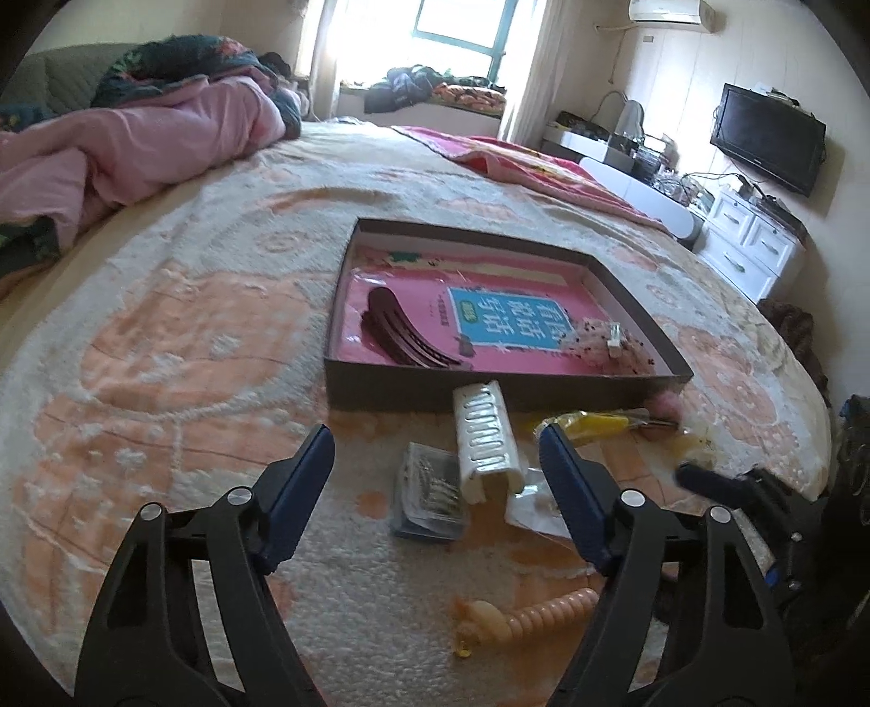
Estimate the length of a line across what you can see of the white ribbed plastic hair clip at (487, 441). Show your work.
Actual span ≈ 2.7 cm
Edge pixels: (457, 448), (513, 436)
Span in pixels = √((513 - 457)² + (448 - 436)²) = 57 px
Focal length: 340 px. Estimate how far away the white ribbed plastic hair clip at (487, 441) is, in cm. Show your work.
Distance = focal length × actual span / span in pixels = 340 × 2.7 / 57 = 16.1 cm
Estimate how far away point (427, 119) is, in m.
2.297
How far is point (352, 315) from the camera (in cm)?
26.4
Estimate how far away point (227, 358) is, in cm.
20.6
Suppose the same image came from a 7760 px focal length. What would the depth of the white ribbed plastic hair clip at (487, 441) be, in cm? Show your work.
Distance = focal length × actual span / span in pixels = 7760 × 2.7 / 57 = 367.6 cm
